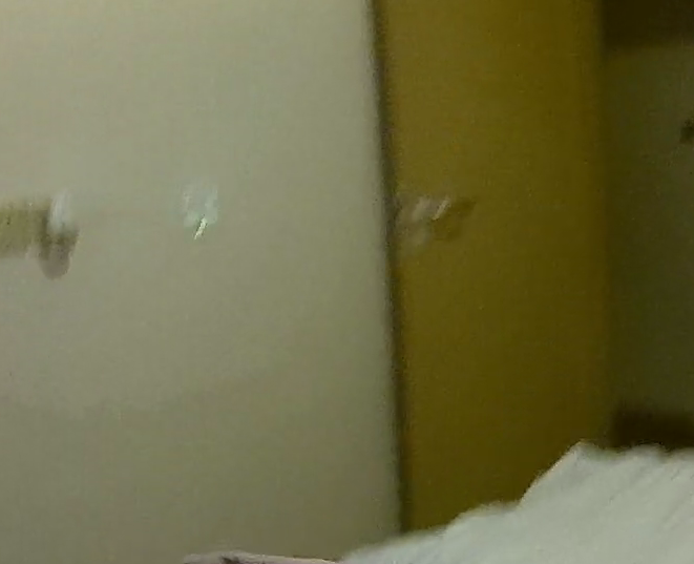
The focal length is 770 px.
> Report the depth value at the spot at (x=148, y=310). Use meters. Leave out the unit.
1.6
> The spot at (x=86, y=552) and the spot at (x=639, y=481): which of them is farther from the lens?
spot at (x=86, y=552)
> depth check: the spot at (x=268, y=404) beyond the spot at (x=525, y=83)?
no
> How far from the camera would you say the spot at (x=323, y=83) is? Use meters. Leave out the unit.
1.9
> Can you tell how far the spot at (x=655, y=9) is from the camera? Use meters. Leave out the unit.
2.4
